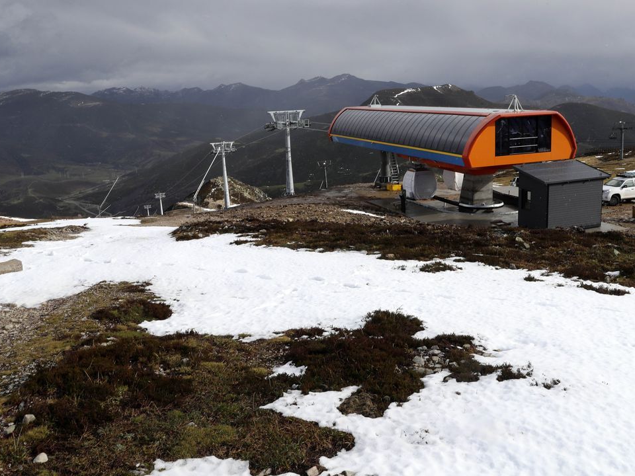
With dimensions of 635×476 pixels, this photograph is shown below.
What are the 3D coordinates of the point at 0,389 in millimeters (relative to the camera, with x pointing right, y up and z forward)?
(-7362, -3530, 12319)

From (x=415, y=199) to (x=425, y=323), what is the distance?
32969 millimetres

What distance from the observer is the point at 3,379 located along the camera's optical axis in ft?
42.2

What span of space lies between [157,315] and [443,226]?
21753 millimetres

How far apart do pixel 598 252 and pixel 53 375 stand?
902 inches

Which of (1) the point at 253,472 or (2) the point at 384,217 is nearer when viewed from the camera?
(1) the point at 253,472

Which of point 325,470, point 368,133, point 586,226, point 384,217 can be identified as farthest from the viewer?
point 368,133

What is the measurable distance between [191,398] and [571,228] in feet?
91.2

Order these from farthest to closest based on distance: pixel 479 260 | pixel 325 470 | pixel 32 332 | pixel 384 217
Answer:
pixel 384 217 > pixel 479 260 > pixel 32 332 > pixel 325 470

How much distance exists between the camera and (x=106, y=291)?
20988mm

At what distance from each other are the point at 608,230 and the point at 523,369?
24777mm

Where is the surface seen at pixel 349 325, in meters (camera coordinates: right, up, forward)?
(1.04, -2.78, 16.00)

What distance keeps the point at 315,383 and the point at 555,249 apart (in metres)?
18.2

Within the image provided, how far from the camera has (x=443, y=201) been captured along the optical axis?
1833 inches

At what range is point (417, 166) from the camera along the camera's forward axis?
4810 cm

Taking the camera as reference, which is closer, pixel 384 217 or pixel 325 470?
pixel 325 470

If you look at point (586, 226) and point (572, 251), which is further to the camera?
point (586, 226)

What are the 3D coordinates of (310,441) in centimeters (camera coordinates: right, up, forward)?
(-12, -391, 972)

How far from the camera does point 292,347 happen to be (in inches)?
560

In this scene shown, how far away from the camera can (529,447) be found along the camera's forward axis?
8.98 meters

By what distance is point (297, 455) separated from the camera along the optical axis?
9293 millimetres

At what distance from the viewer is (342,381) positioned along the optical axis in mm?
12065

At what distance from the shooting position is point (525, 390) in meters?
10.9
